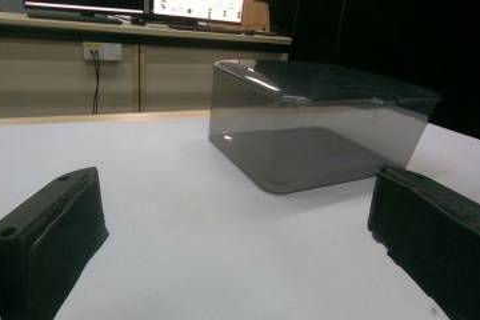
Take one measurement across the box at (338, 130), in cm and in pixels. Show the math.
Physical size ≈ 25.6 cm
Edge pixels: (209, 123), (421, 135)
Size in the image = √((421 − 209)² + (135 − 123)²) = 212 px
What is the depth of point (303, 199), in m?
0.292
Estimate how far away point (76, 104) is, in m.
1.400
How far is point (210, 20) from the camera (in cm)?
179.3
